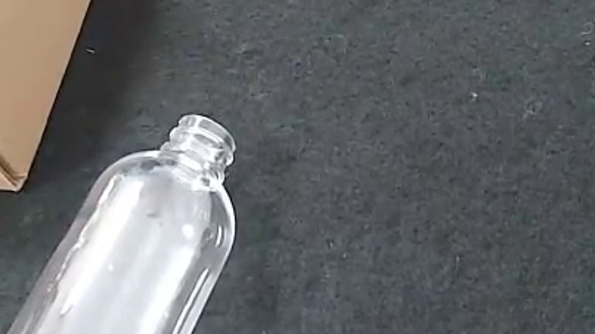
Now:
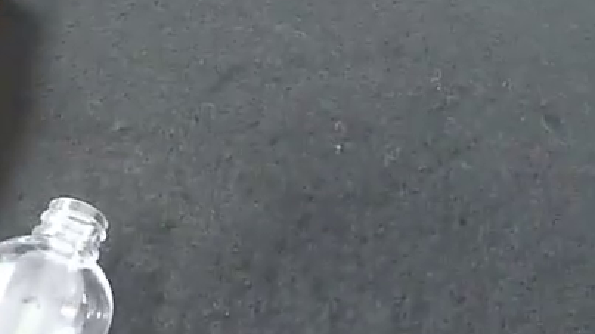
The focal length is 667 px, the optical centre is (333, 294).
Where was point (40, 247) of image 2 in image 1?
[168, 164]
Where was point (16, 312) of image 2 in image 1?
[140, 228]
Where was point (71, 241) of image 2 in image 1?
[199, 161]
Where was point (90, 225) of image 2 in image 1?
[218, 146]
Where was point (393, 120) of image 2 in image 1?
[535, 72]
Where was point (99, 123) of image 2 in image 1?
[224, 43]
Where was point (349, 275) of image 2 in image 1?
[474, 231]
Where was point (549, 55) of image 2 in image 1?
out of view
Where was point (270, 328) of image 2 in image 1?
[388, 277]
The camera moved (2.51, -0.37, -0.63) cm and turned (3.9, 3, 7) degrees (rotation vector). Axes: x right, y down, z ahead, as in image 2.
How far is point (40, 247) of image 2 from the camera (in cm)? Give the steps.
In image 1: (168, 164)
Lens distortion: small
Without the rotation = (168, 164) rotated by (-3.9, -3, -7) degrees = (120, 232)
Shift in x = 120 - 40 = 80 px
Pixels from centre = 120 - 333 = -213 px
Depth = (focal length · move right - pixels from centre · move ahead) / shift = (667 · 2.51 - (-213) · (-0.63)) / 80 = (1674.17 - 134.19) / 80 = 1539.98 / 80 = 19.2 cm
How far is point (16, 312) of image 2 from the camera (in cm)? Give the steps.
In image 1: (140, 228)
Lens distortion: small
Without the rotation = (140, 228) rotated by (-3.9, -3, -7) degrees = (98, 299)
Shift in x = 98 - 16 = 82 px
Pixels from centre = 98 - 333 = -235 px
Depth = (focal length · move right - pixels from centre · move ahead) / shift = (667 · 2.51 - (-235) · (-0.63)) / 82 = (1674.17 - 148.05) / 82 = 1526.12 / 82 = 18.6 cm
